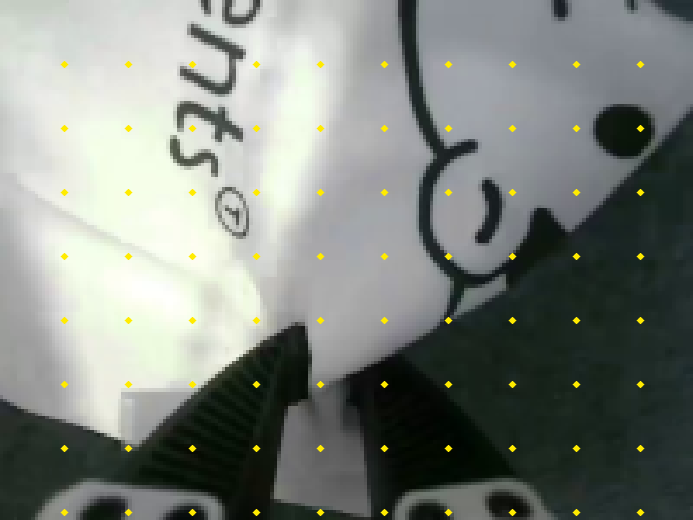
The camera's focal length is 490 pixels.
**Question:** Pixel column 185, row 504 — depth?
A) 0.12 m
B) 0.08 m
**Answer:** B) 0.08 m

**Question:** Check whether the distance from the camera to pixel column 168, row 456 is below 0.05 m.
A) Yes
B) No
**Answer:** B) No

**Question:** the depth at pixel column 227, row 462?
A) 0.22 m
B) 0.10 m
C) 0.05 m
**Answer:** B) 0.10 m

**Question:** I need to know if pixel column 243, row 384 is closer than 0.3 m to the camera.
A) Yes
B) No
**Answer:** A) Yes

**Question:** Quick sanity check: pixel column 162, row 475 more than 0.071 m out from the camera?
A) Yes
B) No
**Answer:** A) Yes

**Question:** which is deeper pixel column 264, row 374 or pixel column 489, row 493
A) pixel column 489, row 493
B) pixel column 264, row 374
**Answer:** B) pixel column 264, row 374

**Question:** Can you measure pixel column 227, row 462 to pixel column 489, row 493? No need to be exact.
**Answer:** 0.05 m

